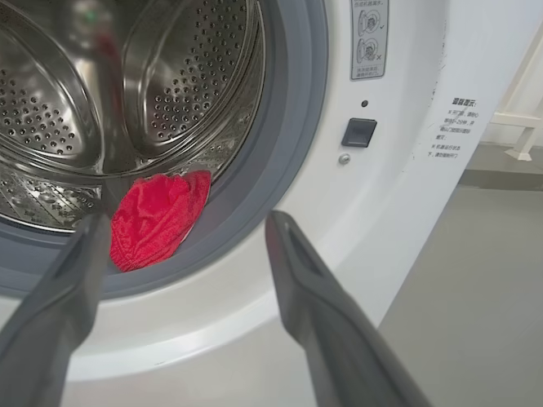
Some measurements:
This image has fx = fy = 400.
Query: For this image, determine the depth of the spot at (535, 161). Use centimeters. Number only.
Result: 163.7
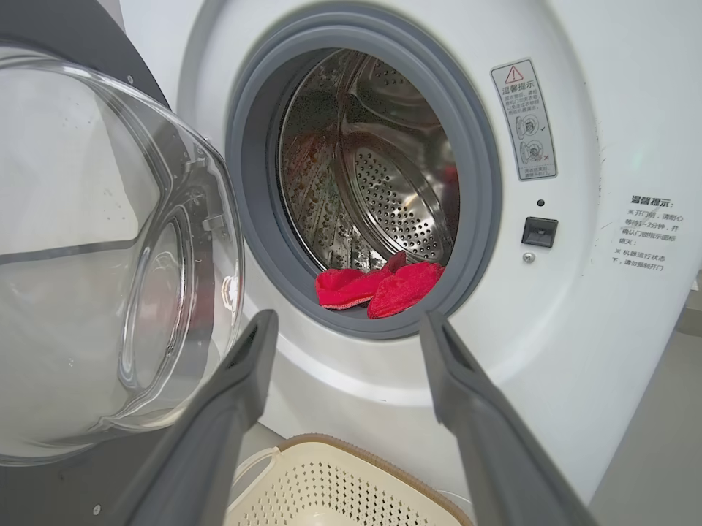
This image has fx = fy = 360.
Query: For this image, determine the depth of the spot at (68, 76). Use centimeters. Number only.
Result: 23.6
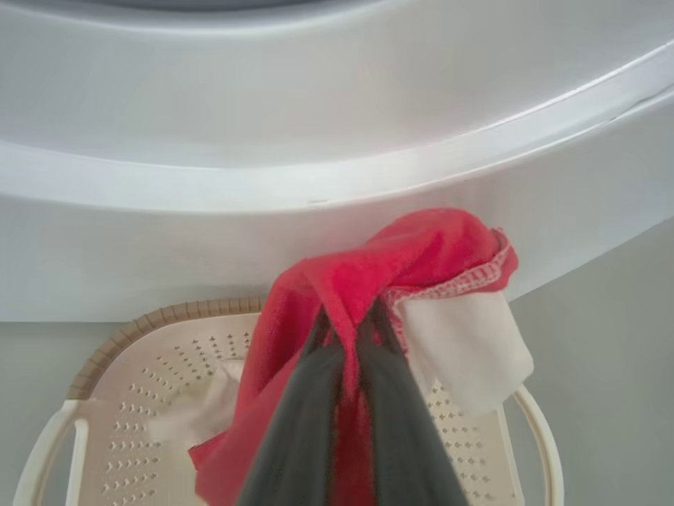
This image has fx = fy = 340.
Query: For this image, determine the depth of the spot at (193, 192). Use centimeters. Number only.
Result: 16.4
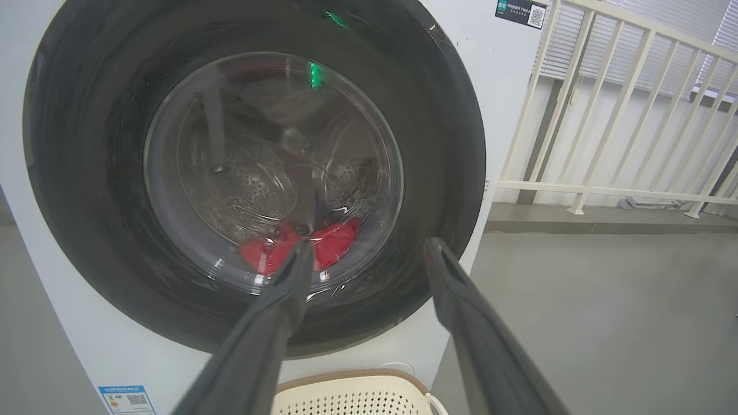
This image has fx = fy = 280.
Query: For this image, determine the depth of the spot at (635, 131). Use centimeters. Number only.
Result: 140.5
